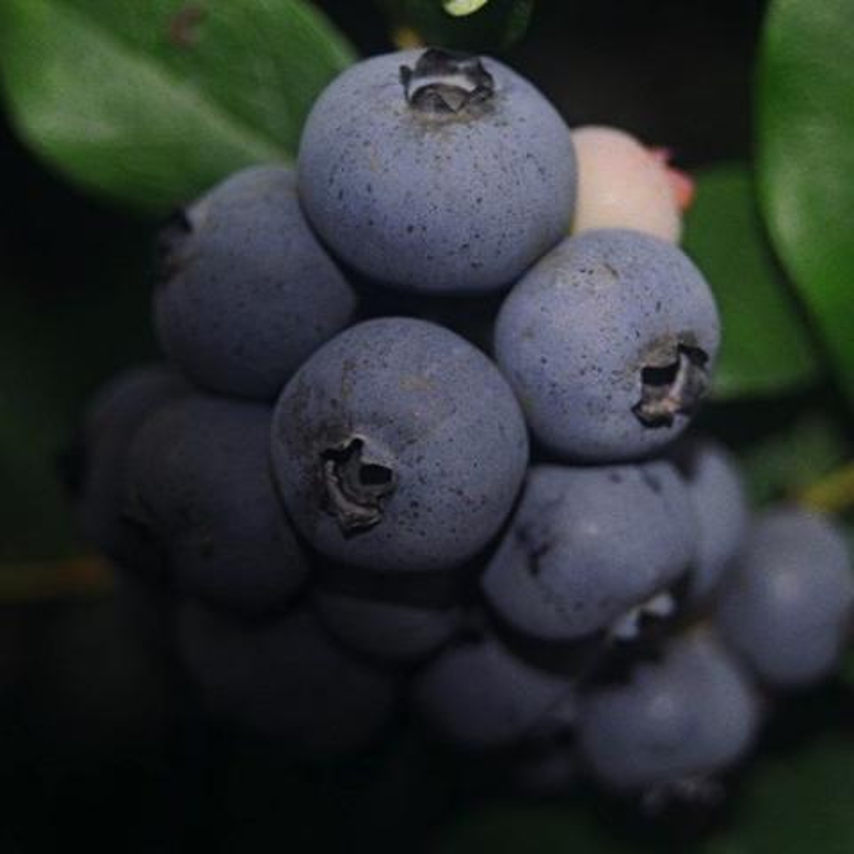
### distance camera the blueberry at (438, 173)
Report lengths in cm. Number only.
13.6

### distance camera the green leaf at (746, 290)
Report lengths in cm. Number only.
16.4

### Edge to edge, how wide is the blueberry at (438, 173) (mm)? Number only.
16

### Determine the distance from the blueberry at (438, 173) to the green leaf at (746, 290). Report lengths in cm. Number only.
3.6

